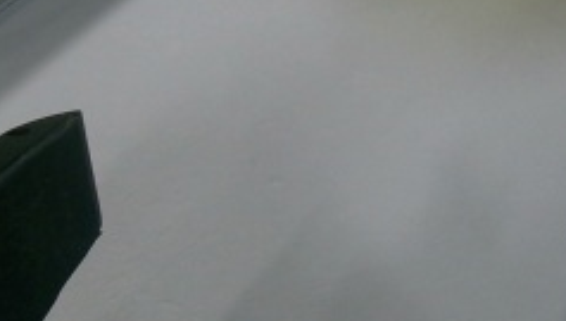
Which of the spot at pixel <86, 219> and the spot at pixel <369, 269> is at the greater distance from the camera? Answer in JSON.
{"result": "spot at pixel <369, 269>"}
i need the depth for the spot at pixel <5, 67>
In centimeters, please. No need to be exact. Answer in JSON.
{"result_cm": 20}
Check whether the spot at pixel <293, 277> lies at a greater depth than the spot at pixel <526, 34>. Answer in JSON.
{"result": false}
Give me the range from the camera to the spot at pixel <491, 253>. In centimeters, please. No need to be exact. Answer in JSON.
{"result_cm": 14}
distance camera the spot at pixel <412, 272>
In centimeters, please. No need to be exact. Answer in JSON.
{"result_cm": 14}
